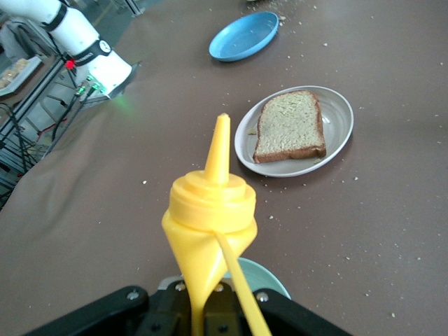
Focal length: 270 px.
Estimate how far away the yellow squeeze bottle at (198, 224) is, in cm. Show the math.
Physical size ≈ 4.0 cm
Endpoints: (164, 228), (254, 220)
Size in the image = √((254 − 164)² + (228 − 220)²) = 90 px
Depth = focal length × physical size ÷ size in the image = 270 × 4.0 ÷ 90 = 12.0 cm
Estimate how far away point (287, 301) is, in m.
0.107
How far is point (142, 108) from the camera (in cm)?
77.3
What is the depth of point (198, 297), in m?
0.109
